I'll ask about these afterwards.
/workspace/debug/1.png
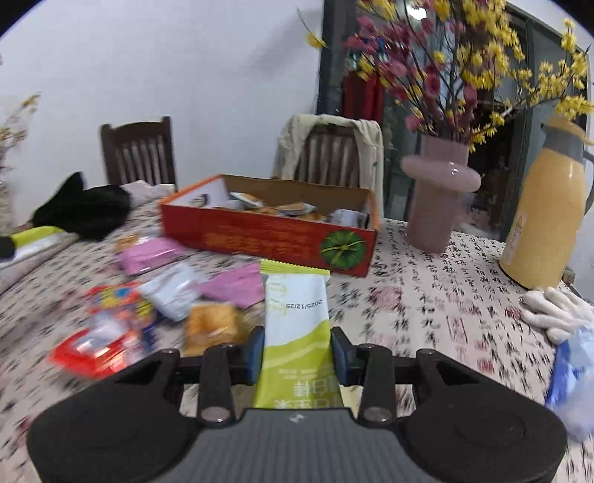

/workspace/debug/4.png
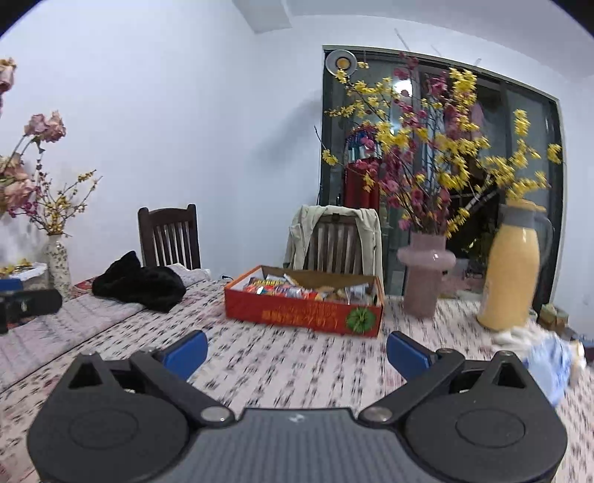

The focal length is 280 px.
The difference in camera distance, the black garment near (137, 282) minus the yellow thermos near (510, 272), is thirteen centimetres.
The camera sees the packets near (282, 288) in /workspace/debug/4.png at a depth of fifty-nine centimetres.
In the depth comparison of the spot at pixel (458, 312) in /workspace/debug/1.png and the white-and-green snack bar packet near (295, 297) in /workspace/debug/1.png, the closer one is the white-and-green snack bar packet near (295, 297) in /workspace/debug/1.png.
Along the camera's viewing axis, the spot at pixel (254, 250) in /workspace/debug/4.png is two hundred ten centimetres out.
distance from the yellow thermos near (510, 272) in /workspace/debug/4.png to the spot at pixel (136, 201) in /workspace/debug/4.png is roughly one hundred twenty-six centimetres
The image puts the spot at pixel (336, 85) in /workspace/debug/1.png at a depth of one hundred fifty-seven centimetres.
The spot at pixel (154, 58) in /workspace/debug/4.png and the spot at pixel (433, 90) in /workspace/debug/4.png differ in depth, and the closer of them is the spot at pixel (433, 90) in /workspace/debug/4.png.
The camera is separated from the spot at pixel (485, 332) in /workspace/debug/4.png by fifty-two centimetres.
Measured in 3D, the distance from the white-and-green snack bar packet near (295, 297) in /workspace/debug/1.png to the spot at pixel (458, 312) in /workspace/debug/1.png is twenty-six centimetres.
